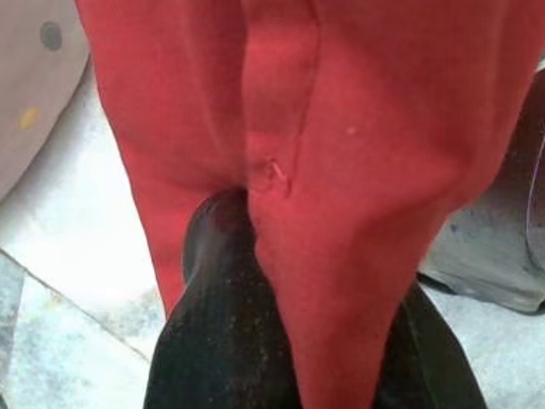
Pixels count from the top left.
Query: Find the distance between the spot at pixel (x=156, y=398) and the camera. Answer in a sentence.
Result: It's roughly 0.057 metres from the lens.
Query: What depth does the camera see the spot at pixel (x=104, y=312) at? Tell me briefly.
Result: Somewhere near 0.685 metres.
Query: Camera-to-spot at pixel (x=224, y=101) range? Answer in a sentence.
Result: The spot at pixel (x=224, y=101) sits about 0.067 metres away.
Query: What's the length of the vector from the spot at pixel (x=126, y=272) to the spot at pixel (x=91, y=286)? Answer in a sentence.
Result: It comes to 0.049 metres.
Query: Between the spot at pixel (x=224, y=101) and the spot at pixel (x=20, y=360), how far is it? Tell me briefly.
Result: About 0.730 metres, straight-line.
